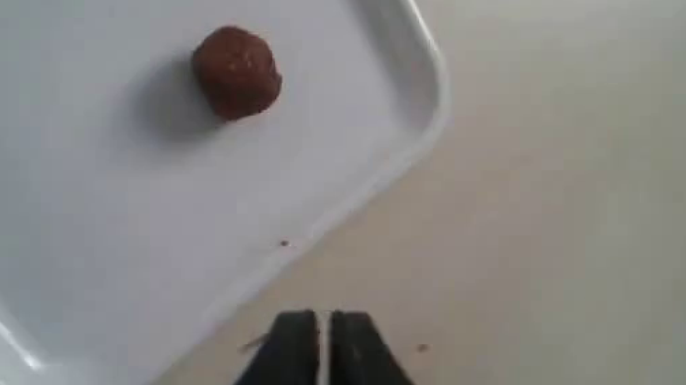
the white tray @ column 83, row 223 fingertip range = 12.3 centimetres
